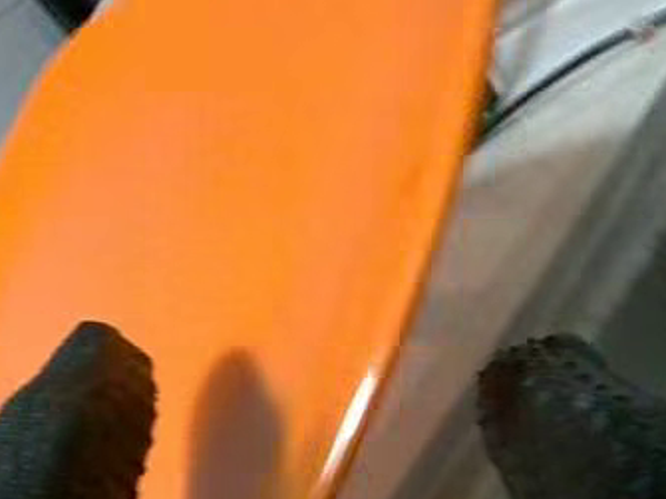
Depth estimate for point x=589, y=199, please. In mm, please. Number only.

324

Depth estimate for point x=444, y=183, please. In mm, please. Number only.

94

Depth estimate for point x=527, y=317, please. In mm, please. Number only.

285

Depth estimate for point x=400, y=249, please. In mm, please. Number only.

97

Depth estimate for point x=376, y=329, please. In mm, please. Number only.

95

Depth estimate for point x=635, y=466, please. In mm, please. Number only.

72

